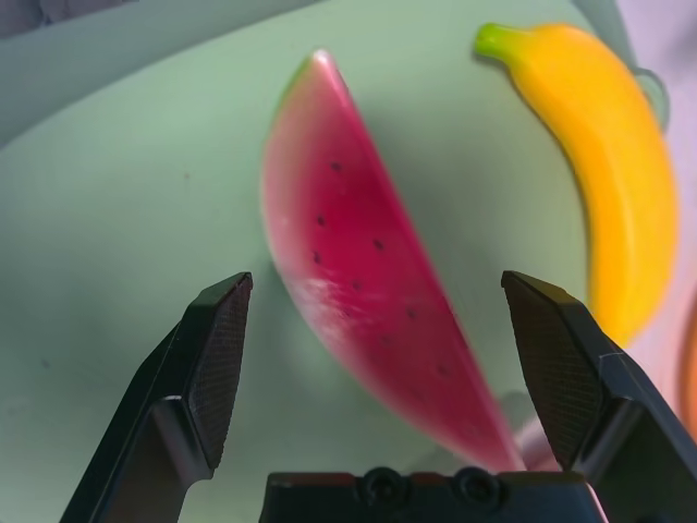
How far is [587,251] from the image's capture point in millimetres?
199

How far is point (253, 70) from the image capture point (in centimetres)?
15.1

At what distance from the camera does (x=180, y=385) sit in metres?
0.079

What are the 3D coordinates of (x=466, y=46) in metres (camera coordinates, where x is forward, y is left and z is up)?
(0.179, -0.052, 0.090)

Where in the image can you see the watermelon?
(371, 295)

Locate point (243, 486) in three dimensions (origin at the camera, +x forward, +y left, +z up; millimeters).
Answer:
(156, 36, -82)

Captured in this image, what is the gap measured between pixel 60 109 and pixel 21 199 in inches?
1.18

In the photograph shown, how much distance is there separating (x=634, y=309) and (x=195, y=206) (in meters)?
0.189

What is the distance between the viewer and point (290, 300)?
6.19 inches

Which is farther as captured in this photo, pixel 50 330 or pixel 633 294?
pixel 633 294

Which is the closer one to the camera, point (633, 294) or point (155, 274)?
point (155, 274)

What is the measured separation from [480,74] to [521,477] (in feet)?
0.544

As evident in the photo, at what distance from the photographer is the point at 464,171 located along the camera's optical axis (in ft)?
0.595

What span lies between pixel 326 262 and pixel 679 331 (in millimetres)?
225

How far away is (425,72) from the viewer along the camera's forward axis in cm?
17.4

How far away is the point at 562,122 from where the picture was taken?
179 mm

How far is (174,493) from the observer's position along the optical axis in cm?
8.2
